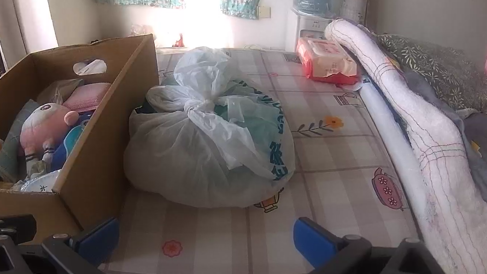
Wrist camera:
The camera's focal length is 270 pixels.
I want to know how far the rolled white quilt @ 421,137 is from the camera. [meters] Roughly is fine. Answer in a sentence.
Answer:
Relative to the camera, the rolled white quilt @ 421,137 sits at a depth of 0.32 meters.
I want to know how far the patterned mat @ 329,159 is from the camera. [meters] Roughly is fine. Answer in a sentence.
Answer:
Relative to the camera, the patterned mat @ 329,159 sits at a depth of 0.39 meters.
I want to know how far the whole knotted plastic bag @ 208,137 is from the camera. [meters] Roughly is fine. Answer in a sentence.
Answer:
Relative to the camera, the whole knotted plastic bag @ 208,137 sits at a depth of 0.30 meters.
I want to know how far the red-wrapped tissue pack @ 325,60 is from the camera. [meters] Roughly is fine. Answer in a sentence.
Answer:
Relative to the camera, the red-wrapped tissue pack @ 325,60 sits at a depth of 0.53 meters.
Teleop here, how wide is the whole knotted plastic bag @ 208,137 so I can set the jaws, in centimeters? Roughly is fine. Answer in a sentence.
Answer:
The width of the whole knotted plastic bag @ 208,137 is 21 centimeters.
